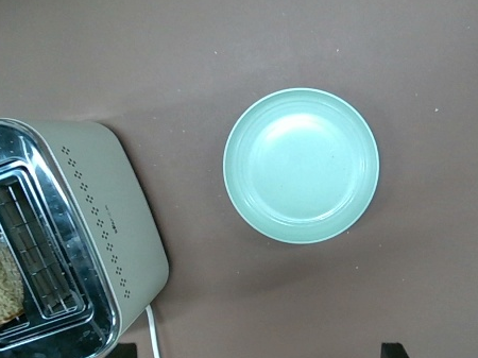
1. Would you be wrong to say the toaster is in neither the centre nor the left of the picture?
Yes.
2. Suppose the picture is rotated 180 degrees. Which side of the gripper would the toaster then be on, left or right?
Right.
